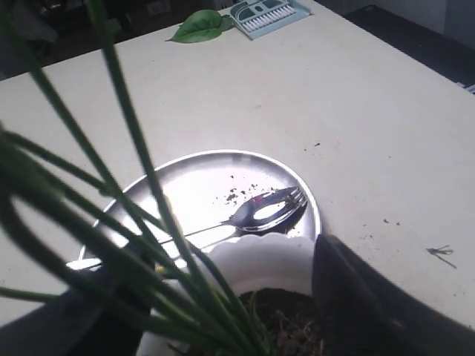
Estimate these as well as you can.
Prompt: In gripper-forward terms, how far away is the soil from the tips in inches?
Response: 1.8 in

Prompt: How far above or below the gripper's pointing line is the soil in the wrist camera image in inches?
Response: Down 2.6 in

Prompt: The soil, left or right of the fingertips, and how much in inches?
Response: Right 1.1 in

